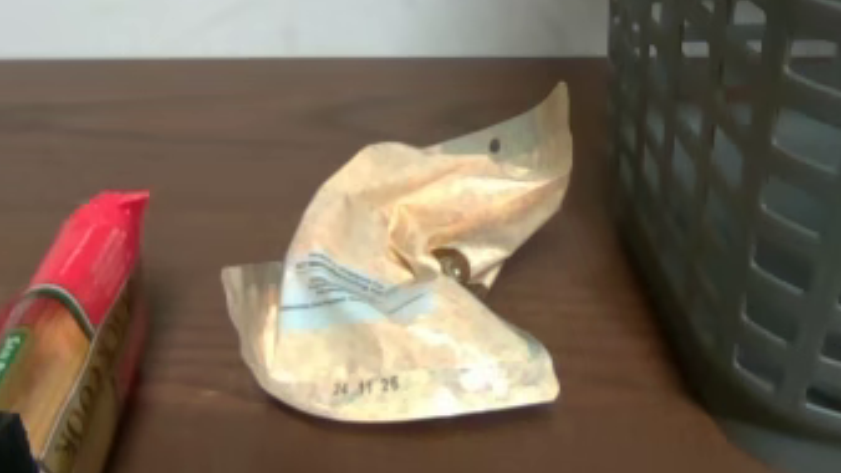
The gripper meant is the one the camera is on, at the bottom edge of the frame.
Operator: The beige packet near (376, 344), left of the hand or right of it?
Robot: Left.
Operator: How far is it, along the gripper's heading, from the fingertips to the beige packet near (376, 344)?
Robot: About 17.2 cm.
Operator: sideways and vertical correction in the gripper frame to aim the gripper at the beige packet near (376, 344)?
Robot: 1.3 cm to the left, 11.6 cm down.
